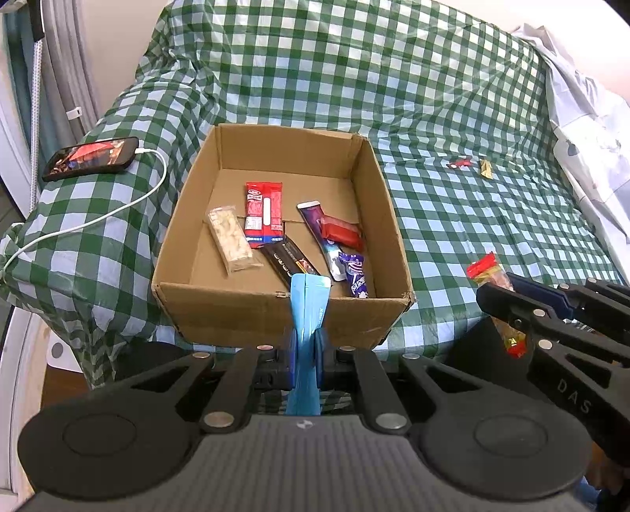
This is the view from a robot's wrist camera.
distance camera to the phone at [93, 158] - 31.4 cm
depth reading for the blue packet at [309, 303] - 15.8 cm
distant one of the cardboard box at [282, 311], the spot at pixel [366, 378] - the cardboard box at [282, 311]
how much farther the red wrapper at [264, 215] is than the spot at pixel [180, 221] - 11.8 cm
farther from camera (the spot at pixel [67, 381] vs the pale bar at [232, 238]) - the spot at pixel [67, 381]
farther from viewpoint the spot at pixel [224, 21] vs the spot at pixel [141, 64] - the spot at pixel [141, 64]
